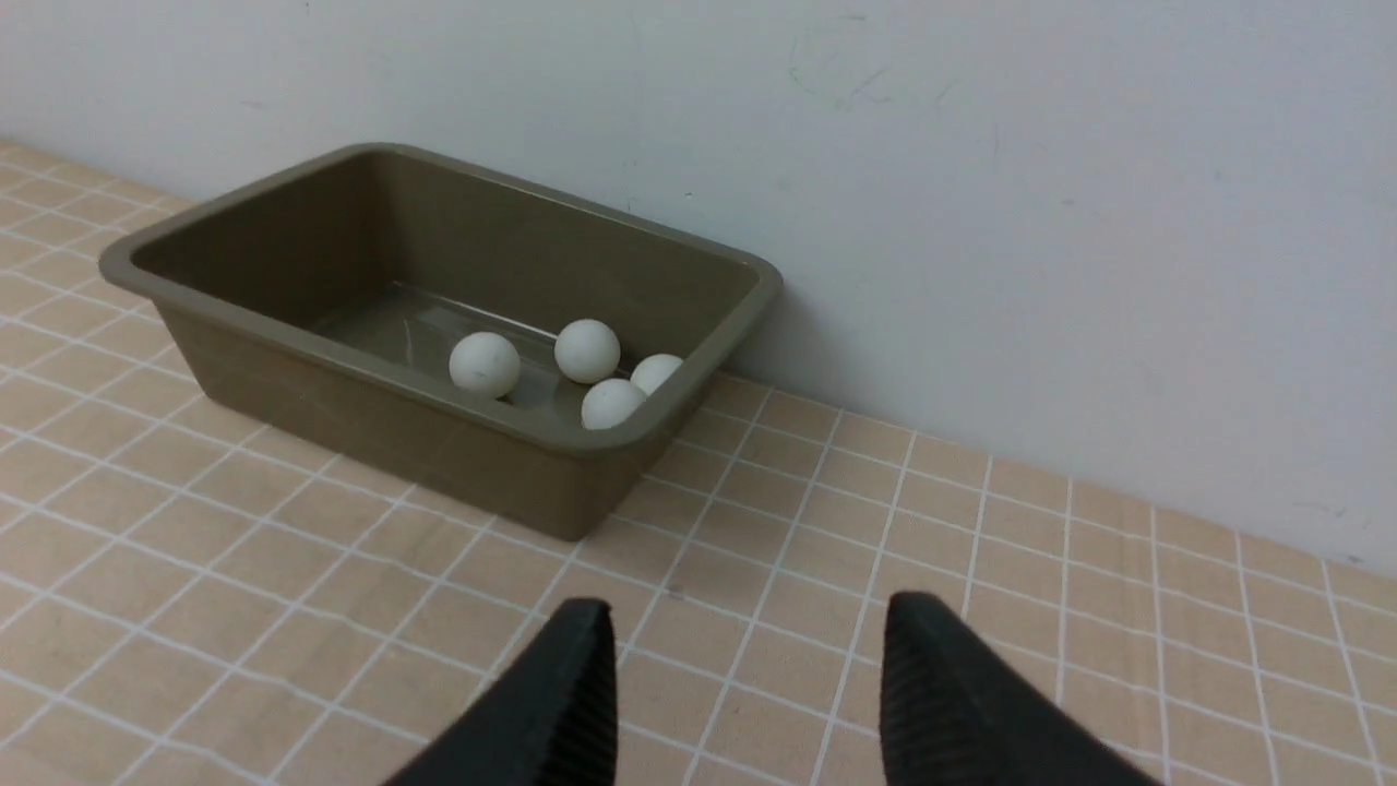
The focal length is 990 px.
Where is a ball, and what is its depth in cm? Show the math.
Position in the image: (584, 347)
Opposite edges: (564, 374), (610, 329)
Size in the image = √((610 − 564)² + (374 − 329)²) = 64 px
True size ≈ 3.9 cm
Depth = focal length × true size / size in the image = 990 × 3.9 / 64 = 60.3 cm
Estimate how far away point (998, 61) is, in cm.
49.9
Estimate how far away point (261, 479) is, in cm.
50.6
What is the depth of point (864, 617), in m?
0.483
